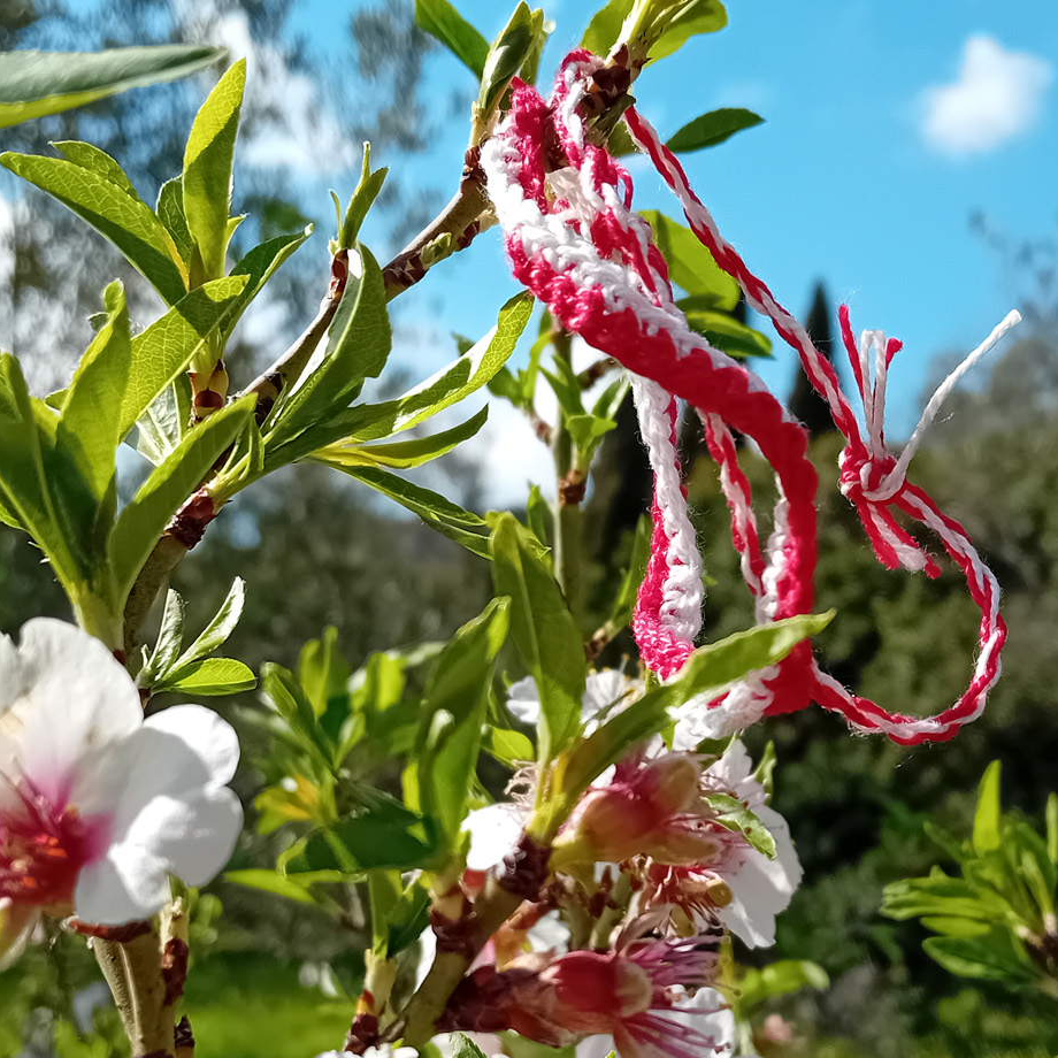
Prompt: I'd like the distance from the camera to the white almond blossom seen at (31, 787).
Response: 13.0 centimetres.

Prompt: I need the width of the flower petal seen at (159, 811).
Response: 1.5 centimetres.

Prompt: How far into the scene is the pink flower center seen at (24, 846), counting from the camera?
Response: 13.0 centimetres.

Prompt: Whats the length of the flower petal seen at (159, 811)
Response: 2.1 centimetres.

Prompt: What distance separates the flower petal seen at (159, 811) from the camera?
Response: 12.4 centimetres.

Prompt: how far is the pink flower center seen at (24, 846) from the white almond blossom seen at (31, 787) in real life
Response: 0.6 centimetres.

